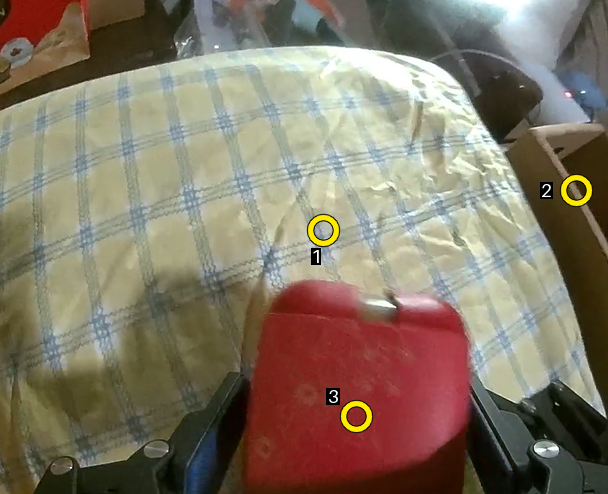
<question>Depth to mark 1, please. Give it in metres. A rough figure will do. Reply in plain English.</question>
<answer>The z-distance from the camera to mark 1 is 0.19m.</answer>
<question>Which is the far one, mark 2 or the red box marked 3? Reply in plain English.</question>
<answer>Between mark 2 and the red box marked 3, the more distant from the lens is mark 2.</answer>
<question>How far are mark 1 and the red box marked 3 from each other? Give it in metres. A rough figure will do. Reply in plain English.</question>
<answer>The distance from mark 1 to the red box marked 3 is 0.12m.</answer>
